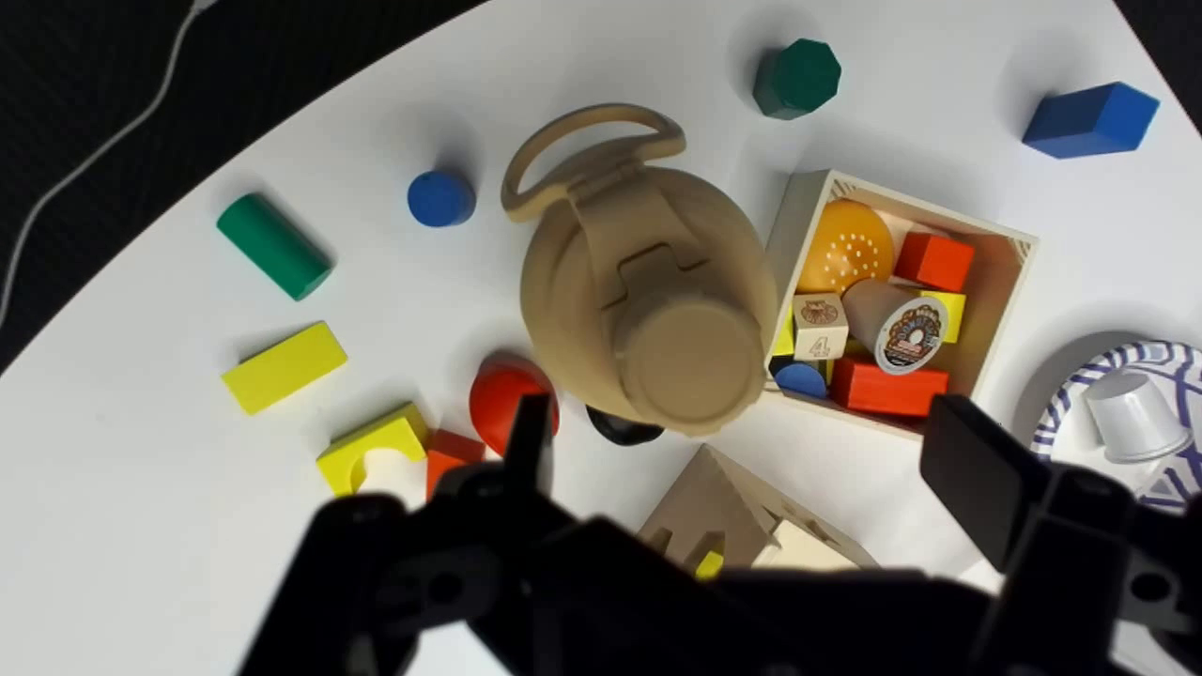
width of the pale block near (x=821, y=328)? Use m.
Probably around 0.031 metres.
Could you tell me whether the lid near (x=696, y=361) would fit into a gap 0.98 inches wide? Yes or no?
no
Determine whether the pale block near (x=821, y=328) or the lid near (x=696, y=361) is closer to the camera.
Pretty sure it's the lid.
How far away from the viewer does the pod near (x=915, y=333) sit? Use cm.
The depth is 39.9 centimetres.
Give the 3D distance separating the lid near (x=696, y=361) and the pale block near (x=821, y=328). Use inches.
Close to 10.0 inches.
